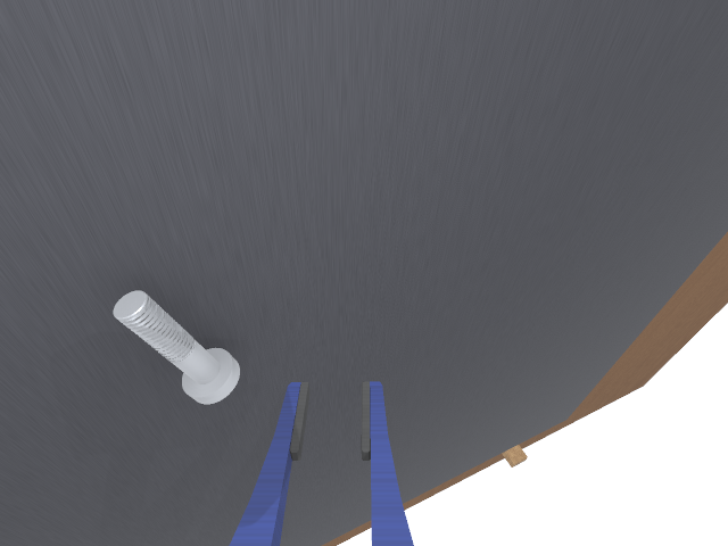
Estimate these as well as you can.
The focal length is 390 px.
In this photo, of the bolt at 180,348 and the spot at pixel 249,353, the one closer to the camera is the bolt at 180,348.
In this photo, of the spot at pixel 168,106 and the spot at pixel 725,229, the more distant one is the spot at pixel 725,229.
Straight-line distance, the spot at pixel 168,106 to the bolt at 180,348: 3 inches.
